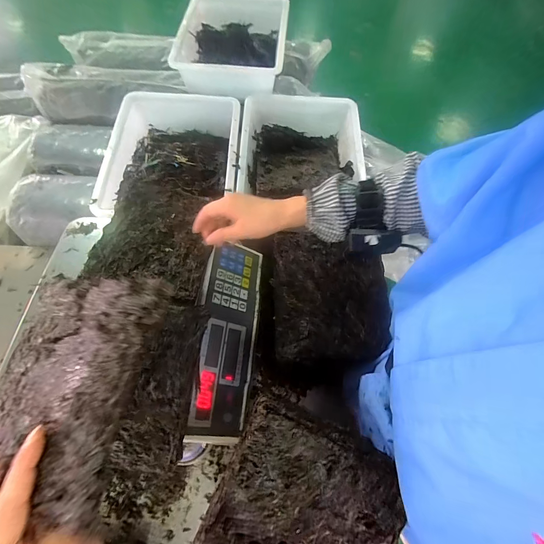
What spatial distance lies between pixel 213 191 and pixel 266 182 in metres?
0.12

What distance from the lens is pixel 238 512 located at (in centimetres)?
30.7

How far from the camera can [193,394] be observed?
0.39 metres

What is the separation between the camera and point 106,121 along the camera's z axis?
861 mm

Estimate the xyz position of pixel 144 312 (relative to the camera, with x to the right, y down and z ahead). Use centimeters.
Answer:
(-10.7, 3.4, 26.0)

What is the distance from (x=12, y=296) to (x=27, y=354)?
61.1 cm

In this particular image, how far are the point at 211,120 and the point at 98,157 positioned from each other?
1.035ft

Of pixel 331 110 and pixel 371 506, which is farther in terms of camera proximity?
pixel 331 110

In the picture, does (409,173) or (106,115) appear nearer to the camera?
(409,173)

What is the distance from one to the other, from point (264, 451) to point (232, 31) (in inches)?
38.33

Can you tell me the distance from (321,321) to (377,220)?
179 mm

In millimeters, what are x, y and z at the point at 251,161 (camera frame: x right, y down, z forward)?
(-46, -256, 701)

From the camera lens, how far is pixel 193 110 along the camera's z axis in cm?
75.9

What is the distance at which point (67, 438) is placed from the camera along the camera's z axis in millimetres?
221

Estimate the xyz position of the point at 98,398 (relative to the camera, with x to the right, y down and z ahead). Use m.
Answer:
(-0.128, 0.093, 0.228)

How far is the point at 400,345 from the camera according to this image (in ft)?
0.95

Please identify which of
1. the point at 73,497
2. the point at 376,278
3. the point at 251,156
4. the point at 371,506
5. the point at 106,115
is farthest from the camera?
the point at 106,115

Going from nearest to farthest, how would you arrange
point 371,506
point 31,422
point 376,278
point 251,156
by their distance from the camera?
point 31,422 < point 371,506 < point 376,278 < point 251,156

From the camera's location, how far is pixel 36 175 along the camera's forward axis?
774 millimetres

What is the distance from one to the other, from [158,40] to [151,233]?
2.661 feet

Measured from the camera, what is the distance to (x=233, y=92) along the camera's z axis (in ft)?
2.53

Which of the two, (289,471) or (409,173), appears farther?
(409,173)

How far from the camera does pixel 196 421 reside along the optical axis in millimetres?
433
